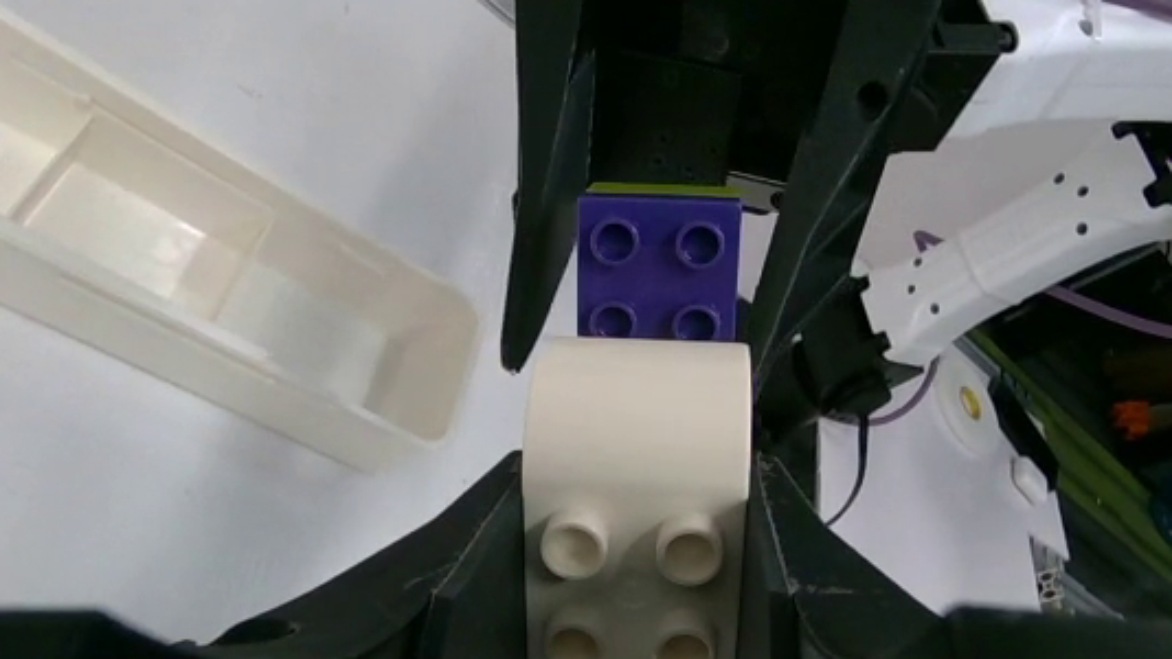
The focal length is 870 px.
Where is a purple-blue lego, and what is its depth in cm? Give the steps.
Position in the image: (659, 253)
Endpoints: (579, 265), (735, 269)
Size in the image = sqrt((735 - 579)^2 + (269 - 265)^2) = 156 px
Actual size: about 2.9 cm
Depth = focal length * actual size / size in the image = 870 * 2.9 / 156 = 16.2 cm
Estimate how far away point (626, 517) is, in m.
0.121
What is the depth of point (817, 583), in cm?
9.0
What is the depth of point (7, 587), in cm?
32.7
